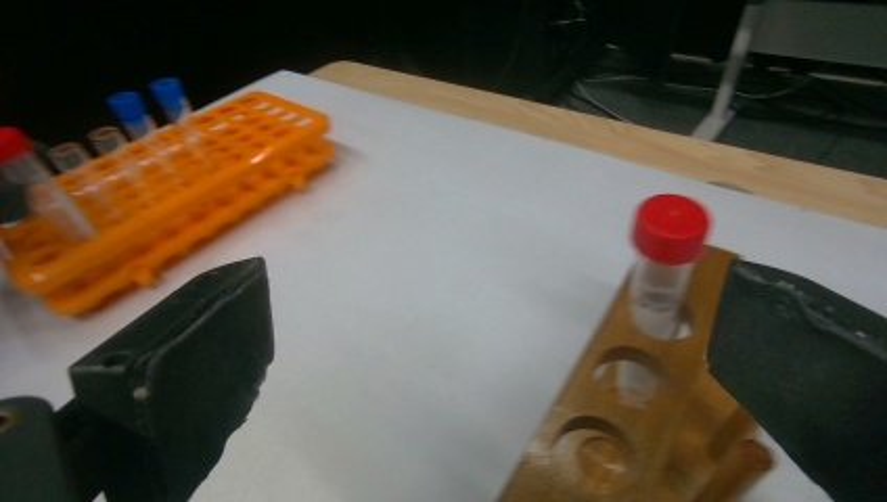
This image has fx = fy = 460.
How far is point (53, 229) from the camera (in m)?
0.290
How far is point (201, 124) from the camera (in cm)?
40.7
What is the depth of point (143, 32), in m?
0.888
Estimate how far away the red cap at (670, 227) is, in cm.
13.8
